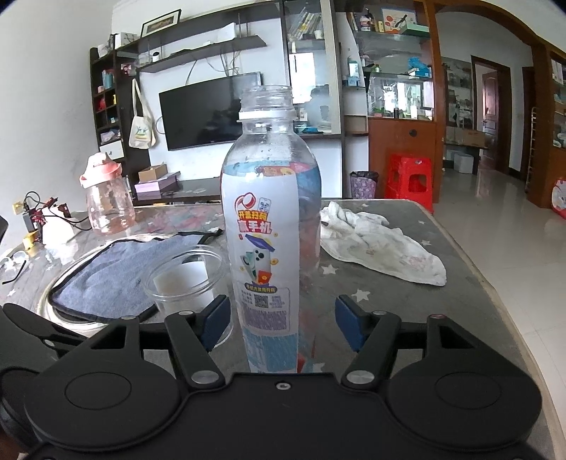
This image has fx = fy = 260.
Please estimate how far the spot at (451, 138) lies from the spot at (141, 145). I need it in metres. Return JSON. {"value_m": 4.31}
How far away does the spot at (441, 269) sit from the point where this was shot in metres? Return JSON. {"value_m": 0.31}
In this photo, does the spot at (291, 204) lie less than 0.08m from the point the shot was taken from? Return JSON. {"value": false}
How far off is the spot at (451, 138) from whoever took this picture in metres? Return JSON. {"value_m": 3.39}
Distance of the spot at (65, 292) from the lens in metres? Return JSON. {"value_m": 0.33}
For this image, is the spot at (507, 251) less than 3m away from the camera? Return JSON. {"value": true}
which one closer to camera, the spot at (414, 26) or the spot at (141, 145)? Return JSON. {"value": "spot at (414, 26)"}
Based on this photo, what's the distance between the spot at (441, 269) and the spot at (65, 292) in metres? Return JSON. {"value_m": 0.59}
